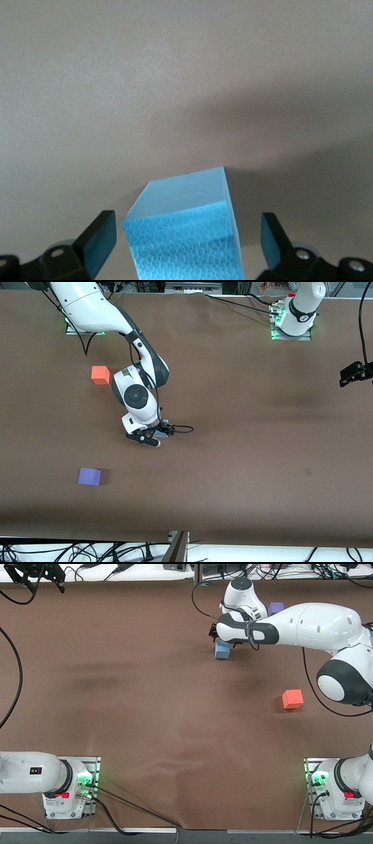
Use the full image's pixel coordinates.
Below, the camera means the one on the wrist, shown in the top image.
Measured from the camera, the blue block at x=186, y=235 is 13.5 cm away.
